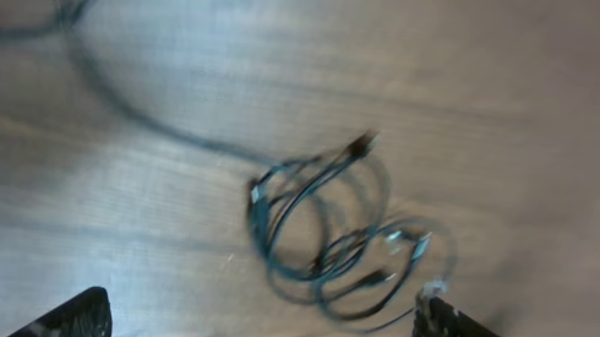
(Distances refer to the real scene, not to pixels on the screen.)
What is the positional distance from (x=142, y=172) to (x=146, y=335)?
14.9cm

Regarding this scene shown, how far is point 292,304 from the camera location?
394mm

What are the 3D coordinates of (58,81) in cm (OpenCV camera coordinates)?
(-15.8, -5.7, 24.7)

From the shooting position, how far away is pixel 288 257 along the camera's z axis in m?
0.374

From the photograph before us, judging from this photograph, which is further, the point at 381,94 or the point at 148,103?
the point at 381,94

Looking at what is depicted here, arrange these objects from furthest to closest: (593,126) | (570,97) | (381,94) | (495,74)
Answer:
(593,126), (570,97), (495,74), (381,94)

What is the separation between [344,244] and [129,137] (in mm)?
228

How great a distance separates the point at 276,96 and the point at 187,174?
9.3cm

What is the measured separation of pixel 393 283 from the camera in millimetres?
449

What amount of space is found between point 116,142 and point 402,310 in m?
0.366

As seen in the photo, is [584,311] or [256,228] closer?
[256,228]

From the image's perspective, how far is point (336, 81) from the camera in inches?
13.32

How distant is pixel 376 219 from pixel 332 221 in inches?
2.05

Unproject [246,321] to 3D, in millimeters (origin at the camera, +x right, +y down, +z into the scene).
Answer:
(-51, 146, 376)

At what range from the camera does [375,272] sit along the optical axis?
431 millimetres

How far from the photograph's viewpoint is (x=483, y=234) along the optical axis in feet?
1.610

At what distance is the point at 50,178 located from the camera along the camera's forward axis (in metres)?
0.262

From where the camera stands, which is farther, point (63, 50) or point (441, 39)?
point (441, 39)

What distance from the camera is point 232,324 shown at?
369 millimetres

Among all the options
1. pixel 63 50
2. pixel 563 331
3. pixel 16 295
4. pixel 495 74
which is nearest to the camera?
pixel 63 50

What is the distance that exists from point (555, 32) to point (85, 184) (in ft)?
1.564

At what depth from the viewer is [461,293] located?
0.509 meters

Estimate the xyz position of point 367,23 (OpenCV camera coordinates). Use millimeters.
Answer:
(56, -120, 336)
